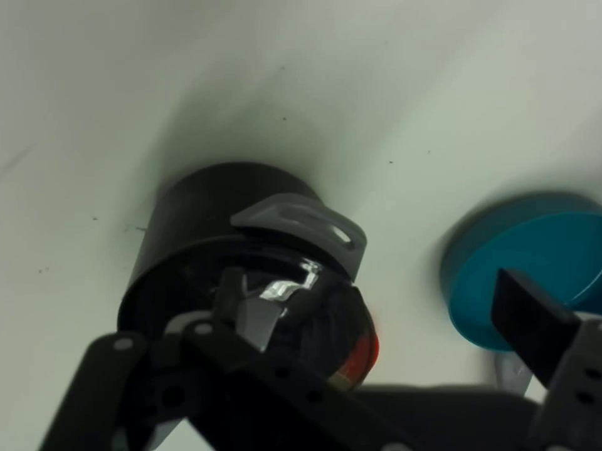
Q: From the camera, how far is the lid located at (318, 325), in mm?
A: Roughly 212 millimetres from the viewpoint.
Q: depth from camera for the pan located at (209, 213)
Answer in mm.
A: It's about 205 millimetres away.
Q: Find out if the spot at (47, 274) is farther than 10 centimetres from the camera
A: yep
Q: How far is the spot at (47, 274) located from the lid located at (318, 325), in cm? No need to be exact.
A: Roughly 19 centimetres in a straight line.
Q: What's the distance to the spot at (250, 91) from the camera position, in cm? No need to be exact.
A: About 24 centimetres.
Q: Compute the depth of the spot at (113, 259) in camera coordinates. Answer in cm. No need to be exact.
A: 29 centimetres.
